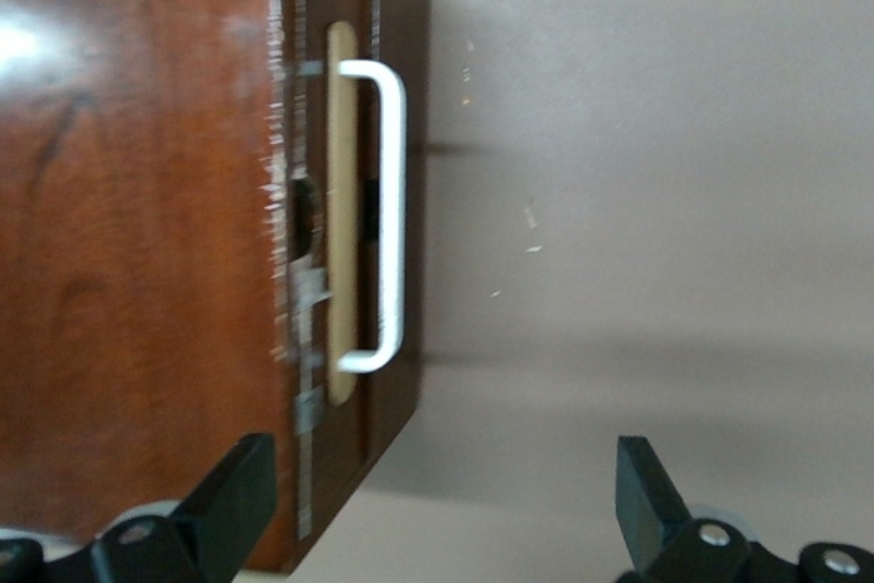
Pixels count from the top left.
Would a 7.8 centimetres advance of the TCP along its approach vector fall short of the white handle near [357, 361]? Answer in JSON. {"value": true}
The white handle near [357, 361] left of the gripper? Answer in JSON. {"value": true}
